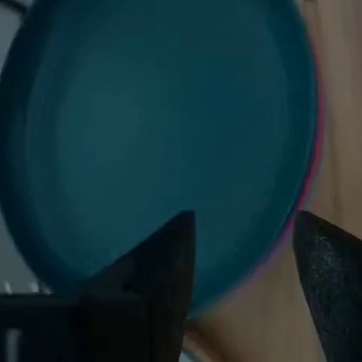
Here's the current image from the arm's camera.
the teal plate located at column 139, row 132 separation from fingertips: 12.2 cm
